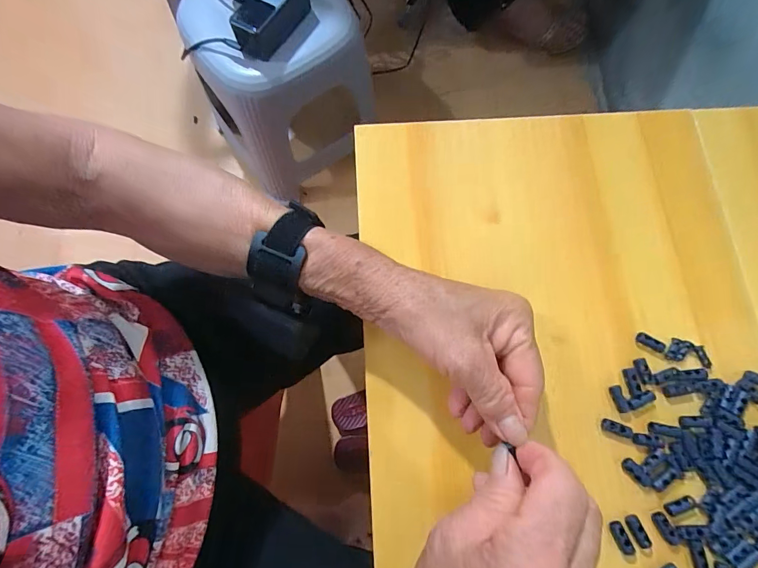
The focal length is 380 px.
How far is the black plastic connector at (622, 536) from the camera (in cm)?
24.1
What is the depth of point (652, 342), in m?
0.269
